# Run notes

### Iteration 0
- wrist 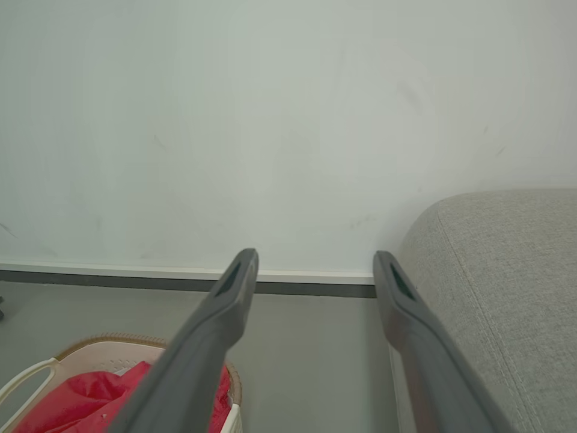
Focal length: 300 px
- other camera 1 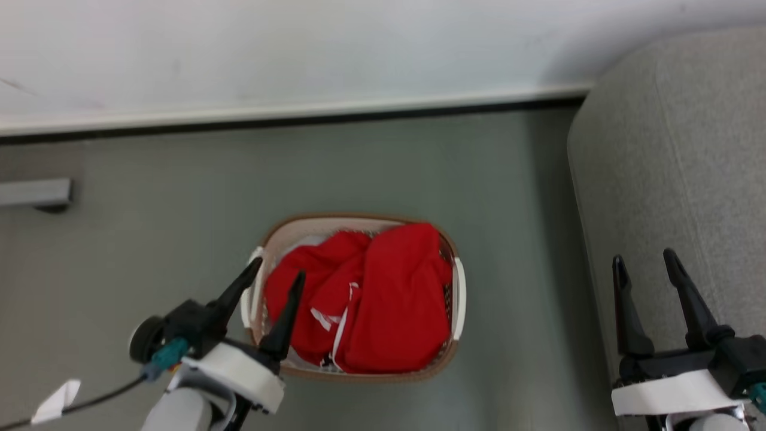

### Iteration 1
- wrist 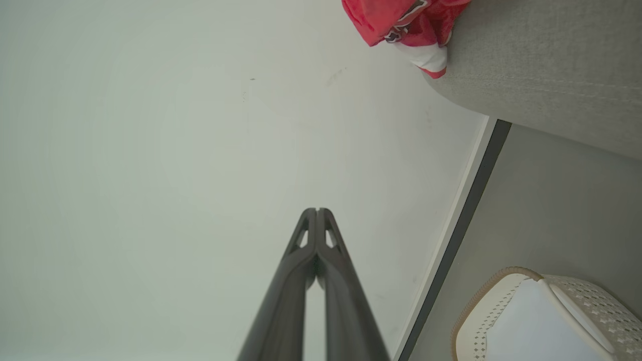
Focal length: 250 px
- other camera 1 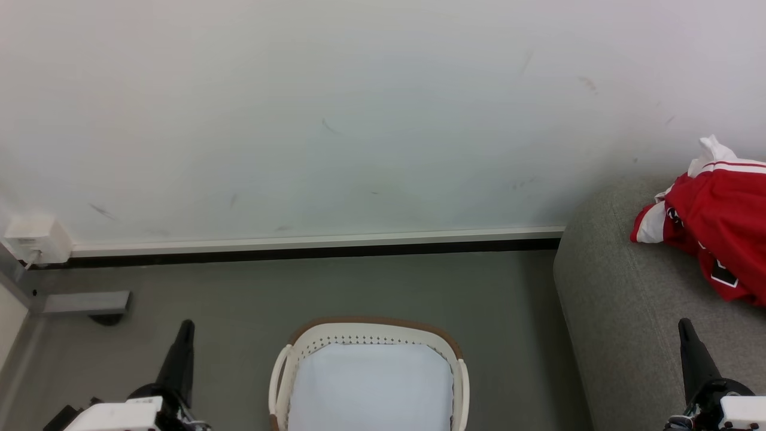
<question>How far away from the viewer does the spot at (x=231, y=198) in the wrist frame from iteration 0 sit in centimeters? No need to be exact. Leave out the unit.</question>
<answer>59</answer>
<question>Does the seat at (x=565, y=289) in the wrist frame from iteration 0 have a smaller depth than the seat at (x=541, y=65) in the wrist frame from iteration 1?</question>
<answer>No.</answer>
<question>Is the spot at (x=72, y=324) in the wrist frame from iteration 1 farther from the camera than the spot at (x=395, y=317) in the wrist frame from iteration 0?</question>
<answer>Yes.</answer>
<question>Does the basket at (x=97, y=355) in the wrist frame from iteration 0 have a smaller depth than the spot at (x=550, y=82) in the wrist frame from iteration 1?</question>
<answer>No.</answer>
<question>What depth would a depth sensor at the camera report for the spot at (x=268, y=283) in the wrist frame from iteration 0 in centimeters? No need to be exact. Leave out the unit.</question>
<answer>68</answer>
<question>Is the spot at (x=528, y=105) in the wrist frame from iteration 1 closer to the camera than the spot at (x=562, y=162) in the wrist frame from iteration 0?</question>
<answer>Yes.</answer>
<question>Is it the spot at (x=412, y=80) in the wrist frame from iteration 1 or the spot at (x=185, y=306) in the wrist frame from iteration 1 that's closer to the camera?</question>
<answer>spot at (x=412, y=80) in the wrist frame from iteration 1</answer>
